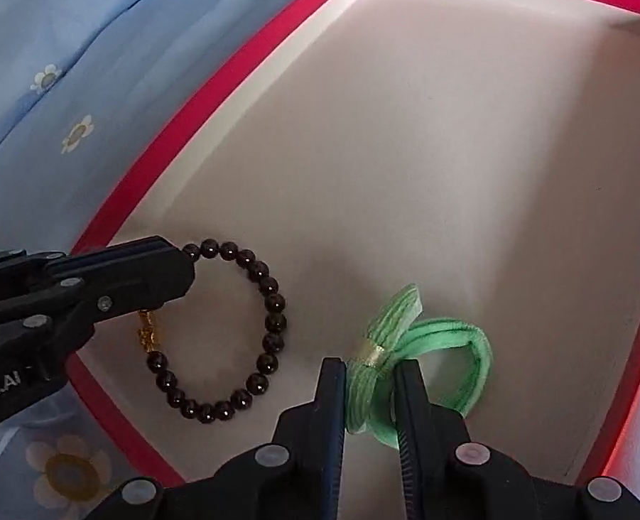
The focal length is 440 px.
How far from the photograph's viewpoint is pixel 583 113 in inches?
5.99

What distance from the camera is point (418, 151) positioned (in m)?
0.17

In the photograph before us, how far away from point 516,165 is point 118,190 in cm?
17.3

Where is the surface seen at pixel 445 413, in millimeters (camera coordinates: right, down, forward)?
(29, 36, 95)

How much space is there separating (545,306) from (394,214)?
0.214 feet

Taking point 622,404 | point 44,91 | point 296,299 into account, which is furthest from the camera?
point 44,91

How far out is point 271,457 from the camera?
78mm

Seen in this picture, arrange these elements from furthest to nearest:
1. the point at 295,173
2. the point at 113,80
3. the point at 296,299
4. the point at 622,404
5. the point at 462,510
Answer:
the point at 113,80, the point at 295,173, the point at 296,299, the point at 622,404, the point at 462,510

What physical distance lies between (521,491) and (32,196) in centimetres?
41.8

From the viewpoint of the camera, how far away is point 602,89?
0.15 metres

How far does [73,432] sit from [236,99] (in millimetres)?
184

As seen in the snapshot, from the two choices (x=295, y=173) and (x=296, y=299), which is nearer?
(x=296, y=299)

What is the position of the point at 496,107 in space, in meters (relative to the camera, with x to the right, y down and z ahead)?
(0.075, -0.066, 0.170)

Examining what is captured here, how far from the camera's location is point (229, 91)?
214mm

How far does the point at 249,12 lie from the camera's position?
0.33 m

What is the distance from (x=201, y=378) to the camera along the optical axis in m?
0.15

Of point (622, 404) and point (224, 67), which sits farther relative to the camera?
point (224, 67)

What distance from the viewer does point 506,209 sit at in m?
0.14

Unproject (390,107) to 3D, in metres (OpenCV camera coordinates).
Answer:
(0.031, -0.070, 0.190)

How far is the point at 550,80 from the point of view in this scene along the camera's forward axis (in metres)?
0.17

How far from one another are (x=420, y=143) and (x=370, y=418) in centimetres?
11.3

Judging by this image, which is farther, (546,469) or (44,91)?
(44,91)

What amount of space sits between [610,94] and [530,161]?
5.8cm
